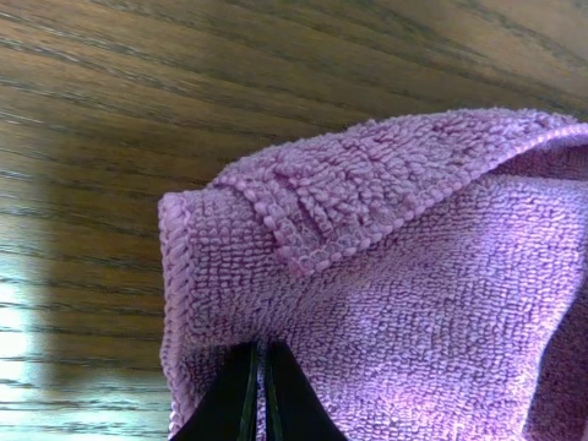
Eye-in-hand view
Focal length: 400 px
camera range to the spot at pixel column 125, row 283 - 8 centimetres
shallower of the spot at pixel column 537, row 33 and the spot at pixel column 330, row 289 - the spot at pixel column 330, row 289
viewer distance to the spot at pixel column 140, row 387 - 9 centimetres
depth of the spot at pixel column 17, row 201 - 7 centimetres
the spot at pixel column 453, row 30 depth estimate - 10 centimetres
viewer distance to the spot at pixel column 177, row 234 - 7 centimetres
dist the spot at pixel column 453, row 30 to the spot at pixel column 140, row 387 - 12 centimetres
